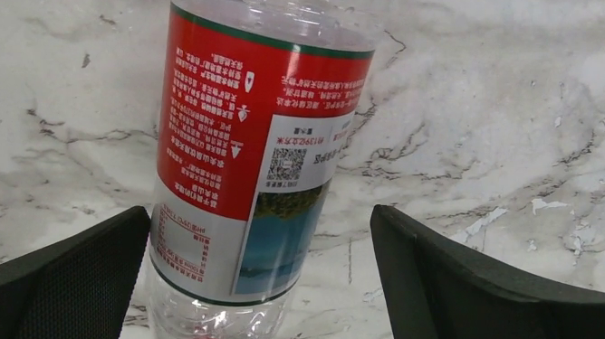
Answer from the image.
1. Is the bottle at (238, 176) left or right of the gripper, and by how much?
Left: 4 millimeters
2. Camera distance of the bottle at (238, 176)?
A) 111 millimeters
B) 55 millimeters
A)
